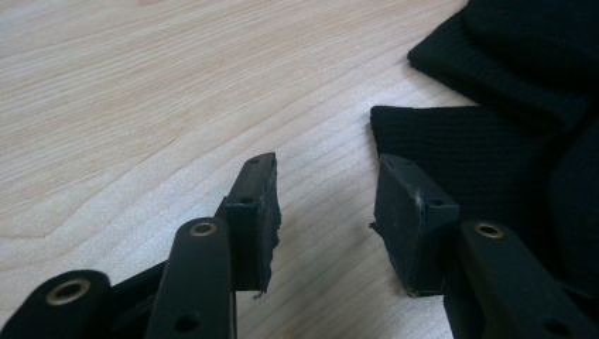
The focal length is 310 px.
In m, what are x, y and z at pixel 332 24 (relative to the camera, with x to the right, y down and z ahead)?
(0.018, -0.075, 0.159)

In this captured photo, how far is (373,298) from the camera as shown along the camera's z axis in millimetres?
105

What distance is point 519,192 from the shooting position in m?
0.101

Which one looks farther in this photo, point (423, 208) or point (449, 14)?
point (449, 14)

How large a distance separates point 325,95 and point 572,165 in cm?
9.9

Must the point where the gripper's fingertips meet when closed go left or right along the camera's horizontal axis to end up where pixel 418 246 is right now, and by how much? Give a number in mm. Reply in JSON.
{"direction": "right", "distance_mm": 18}

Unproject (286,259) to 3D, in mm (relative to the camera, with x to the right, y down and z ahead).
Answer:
(-4, 33, 110)

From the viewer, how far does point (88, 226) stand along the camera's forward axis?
4.54 inches

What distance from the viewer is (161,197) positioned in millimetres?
120

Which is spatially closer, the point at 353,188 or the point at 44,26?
the point at 353,188

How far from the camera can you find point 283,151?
12.8 centimetres

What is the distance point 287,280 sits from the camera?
0.107 metres

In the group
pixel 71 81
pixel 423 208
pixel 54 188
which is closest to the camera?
pixel 423 208

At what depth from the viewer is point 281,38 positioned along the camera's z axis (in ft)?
0.508

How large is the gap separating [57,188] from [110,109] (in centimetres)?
4.0

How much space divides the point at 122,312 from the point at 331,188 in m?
0.080

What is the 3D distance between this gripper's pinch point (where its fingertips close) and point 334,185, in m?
0.010

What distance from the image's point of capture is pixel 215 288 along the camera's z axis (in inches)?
2.11

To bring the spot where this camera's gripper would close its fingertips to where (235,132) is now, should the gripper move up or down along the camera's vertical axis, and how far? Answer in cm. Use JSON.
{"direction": "up", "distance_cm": 2.3}

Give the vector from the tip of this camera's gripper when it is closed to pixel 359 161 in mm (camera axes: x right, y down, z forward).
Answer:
(15, -10, 14)

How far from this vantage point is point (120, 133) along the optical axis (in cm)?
13.2

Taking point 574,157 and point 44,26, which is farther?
point 44,26

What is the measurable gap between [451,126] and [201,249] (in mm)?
109

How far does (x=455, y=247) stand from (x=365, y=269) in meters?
0.046

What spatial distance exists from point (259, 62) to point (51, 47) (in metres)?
0.107

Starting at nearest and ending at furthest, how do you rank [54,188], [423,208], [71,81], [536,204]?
[423,208] → [536,204] → [54,188] → [71,81]

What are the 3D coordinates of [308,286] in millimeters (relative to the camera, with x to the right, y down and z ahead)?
(4, 41, 106)
